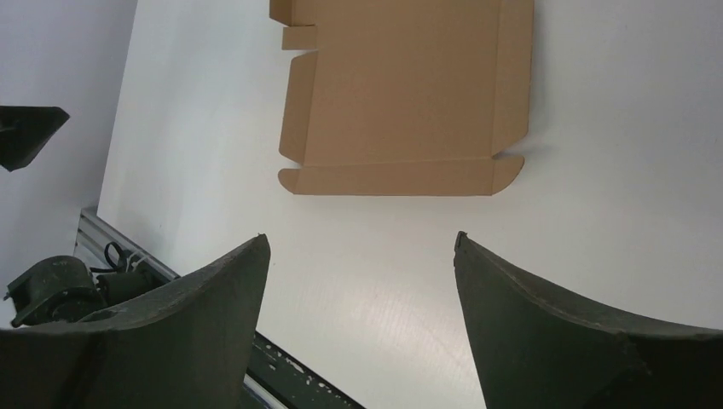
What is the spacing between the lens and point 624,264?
9.12 inches

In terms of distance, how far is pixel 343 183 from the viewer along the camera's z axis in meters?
0.354

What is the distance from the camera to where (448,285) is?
29.7cm

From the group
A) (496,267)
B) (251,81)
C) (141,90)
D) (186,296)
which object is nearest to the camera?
(186,296)

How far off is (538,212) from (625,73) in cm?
10.5

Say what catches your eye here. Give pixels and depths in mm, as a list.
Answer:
- paper box (401, 94): 329 mm

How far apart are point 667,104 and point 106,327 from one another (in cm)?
29.4

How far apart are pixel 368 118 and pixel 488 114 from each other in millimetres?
113

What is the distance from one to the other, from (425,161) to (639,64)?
156 millimetres

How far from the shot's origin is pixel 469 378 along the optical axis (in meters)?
0.282

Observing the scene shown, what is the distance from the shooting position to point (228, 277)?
10.4cm

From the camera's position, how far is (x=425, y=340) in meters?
0.305

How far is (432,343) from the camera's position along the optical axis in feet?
0.989

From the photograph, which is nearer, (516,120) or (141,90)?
(516,120)

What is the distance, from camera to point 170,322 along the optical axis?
0.241 feet

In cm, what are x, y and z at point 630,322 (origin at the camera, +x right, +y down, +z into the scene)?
(5.1, 2.2, 6.9)

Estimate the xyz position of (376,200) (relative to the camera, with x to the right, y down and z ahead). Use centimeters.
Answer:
(1.1, -0.4, 34.2)

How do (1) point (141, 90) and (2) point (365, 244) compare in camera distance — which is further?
(1) point (141, 90)
